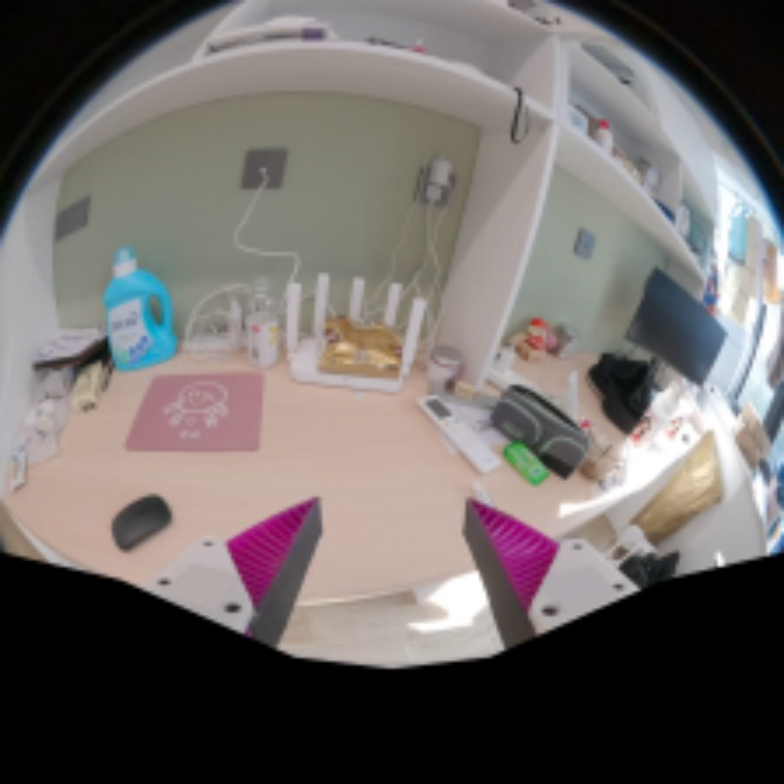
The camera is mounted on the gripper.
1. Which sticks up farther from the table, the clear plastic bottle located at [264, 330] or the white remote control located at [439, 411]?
the clear plastic bottle
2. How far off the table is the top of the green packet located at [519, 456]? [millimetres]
23 millimeters
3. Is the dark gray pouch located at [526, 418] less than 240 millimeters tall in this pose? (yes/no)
yes
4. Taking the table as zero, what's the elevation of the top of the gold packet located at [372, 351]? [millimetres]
115 millimeters
